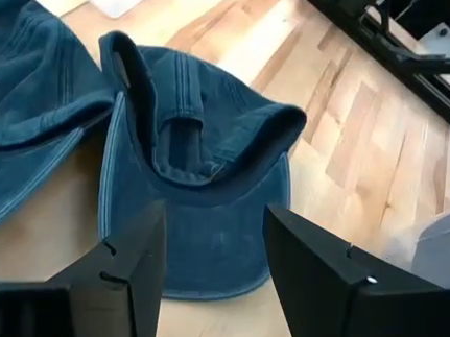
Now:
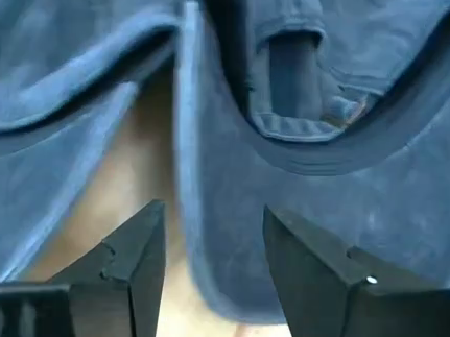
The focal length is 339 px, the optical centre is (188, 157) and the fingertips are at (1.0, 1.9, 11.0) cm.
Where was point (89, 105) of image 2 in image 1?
[53, 138]
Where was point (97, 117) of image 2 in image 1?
[58, 144]
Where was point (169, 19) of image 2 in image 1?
[109, 98]
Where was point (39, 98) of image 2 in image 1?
[22, 130]
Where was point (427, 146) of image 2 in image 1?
[258, 195]
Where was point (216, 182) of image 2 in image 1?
[122, 194]
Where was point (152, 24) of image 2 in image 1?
[99, 99]
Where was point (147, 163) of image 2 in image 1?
[81, 187]
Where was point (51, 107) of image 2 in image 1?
[29, 136]
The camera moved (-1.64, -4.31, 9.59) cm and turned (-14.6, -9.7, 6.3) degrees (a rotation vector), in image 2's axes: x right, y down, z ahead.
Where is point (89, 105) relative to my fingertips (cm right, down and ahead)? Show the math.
In image 1: (53, 138)
Lens distortion: small
Corrected for the turn = (53, 138) rotated by (14.6, 9.7, -6.3) degrees = (106, 64)
Parallax in y = 64 - 105 = -41 px
Pixels from centre = 64 - 157 = -93 px
Depth = (focal length × move down - pixels from centre × move ahead) / parallax = (339 × (-4.31) - (-93) × 9.59) / (-41) = (-1461.09 - (-891.87)) / (-41) = -569.22 / (-41) = 13.9 cm
Right of the camera = (x - centre x) × depth / focal length = (89 - 188) × 13.9 / 339 = -4.1 cm
Down from the camera = (y - centre y) × depth / focal length = (105 - 157) × 13.9 / 339 = -2.1 cm
Offset = (right, down, depth) - fingertips = (-4.1, -2.1, 13.9) - (1.0, 1.9, 11.0) = (-5.1, -4.0, 2.9) cm
Between the fingers? no
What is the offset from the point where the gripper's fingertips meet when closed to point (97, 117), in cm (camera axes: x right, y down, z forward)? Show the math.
In image 1: (58, 144)
Lens distortion: small
Corrected for the turn = (58, 144) rotated by (14.6, 9.7, -6.3) degrees = (112, 69)
Parallax in y = 69 - 117 = -48 px
Pixels from centre = 69 - 157 = -88 px
Depth = (focal length × move down - pixels from centre × move ahead) / parallax = (339 × (-4.31) - (-88) × 9.59) / (-48) = (-1461.09 - (-843.92)) / (-48) = -617.17 / (-48) = 12.9 cm
Right of the camera = (x - centre x) × depth / focal length = (97 - 188) × 12.9 / 339 = -3.5 cm
Down from the camera = (y - centre y) × depth / focal length = (117 - 157) × 12.9 / 339 = -1.5 cm
Offset = (right, down, depth) - fingertips = (-3.5, -1.5, 12.9) - (1.0, 1.9, 11.0) = (-4.5, -3.4, 1.9) cm
Between the fingers? no
